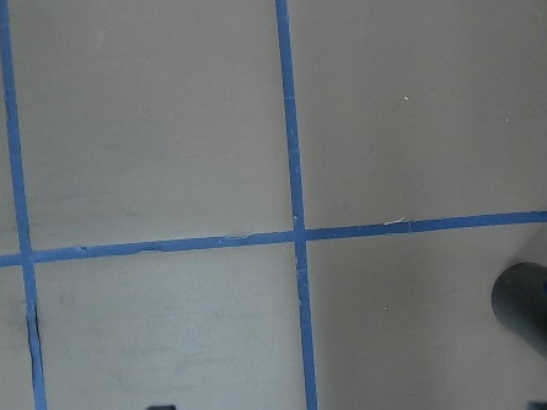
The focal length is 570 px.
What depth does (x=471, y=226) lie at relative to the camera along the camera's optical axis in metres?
0.498

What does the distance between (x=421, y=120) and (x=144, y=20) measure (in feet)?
0.840

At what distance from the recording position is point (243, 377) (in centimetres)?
51.0

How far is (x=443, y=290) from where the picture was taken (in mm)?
501

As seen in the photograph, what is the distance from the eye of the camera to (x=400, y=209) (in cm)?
49.9

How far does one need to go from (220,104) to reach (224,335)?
20.5cm

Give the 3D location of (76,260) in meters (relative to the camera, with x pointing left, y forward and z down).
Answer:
(0.173, 0.511, 0.049)

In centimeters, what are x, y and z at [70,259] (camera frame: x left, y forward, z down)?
(17.8, 51.1, 4.8)

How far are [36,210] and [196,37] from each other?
20.6 cm

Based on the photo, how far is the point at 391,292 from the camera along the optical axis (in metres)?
0.503

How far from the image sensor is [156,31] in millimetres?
500

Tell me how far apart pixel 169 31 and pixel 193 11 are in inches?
1.07

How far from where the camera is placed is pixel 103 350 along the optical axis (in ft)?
1.684

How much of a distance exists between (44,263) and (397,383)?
33.1 cm

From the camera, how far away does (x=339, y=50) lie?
0.495 meters

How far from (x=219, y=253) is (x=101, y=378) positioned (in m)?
0.154

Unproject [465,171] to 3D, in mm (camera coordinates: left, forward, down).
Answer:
(-170, 496, -30)

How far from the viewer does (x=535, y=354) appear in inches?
19.69
